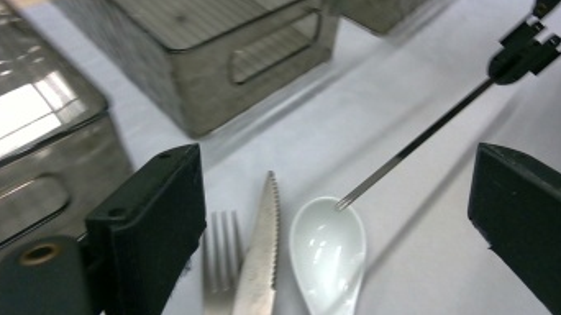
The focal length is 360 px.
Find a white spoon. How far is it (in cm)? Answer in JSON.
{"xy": [328, 233], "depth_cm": 21.3}
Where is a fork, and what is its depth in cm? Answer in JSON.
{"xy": [222, 243], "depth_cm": 20.3}
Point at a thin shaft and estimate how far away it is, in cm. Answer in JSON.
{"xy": [474, 92], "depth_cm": 30.5}
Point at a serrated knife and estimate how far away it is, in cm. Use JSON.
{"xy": [253, 305], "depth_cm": 17.7}
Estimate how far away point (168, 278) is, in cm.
7.6
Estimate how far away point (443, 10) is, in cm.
39.5
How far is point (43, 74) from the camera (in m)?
0.267
